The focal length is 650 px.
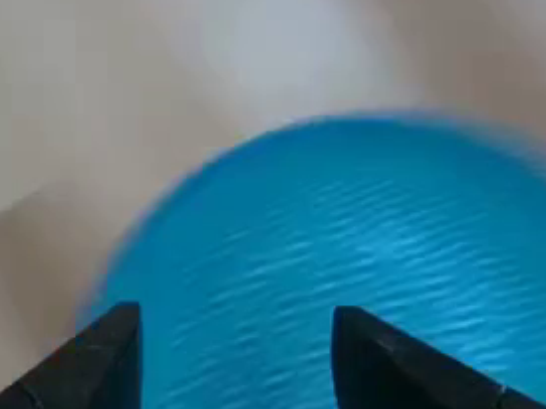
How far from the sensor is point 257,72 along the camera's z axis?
188mm

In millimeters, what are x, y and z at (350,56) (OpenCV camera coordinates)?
(21, -42, 190)

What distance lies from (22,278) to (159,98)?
0.07 m

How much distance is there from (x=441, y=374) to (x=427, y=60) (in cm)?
12.7

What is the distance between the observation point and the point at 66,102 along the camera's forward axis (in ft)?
0.60

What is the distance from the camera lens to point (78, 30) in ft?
0.60

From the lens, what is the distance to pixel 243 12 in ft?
0.62

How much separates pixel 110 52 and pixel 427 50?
90 mm

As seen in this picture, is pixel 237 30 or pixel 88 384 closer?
pixel 88 384

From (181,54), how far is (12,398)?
0.14 m

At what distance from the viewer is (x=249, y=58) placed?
0.616ft

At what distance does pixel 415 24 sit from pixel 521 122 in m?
0.04

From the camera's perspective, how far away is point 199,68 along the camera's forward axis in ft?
0.61

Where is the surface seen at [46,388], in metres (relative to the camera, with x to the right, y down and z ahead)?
(-0.026, 0.021, 0.071)

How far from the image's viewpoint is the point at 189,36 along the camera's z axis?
186 mm

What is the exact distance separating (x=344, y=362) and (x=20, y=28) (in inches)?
5.49

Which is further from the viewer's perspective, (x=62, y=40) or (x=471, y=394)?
(x=62, y=40)

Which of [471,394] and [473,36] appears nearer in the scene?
[471,394]

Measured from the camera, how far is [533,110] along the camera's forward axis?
0.637 ft

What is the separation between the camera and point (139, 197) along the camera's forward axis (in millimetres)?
184

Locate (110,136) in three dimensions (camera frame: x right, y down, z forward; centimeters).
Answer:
(-4.8, -2.0, 18.4)
